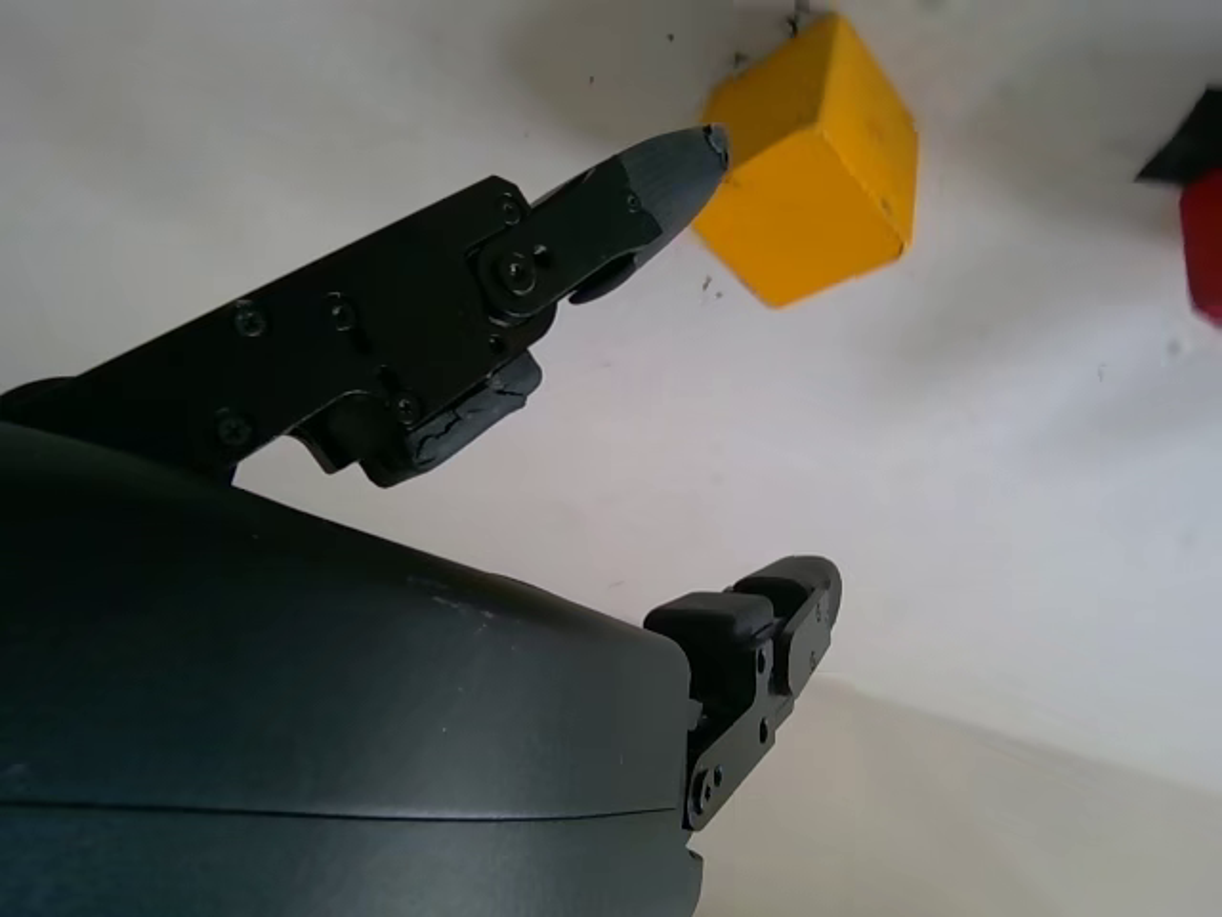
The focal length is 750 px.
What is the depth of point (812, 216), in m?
0.193
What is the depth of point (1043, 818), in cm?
65.5
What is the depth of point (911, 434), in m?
0.337
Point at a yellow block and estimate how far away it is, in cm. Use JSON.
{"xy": [812, 165], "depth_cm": 18.1}
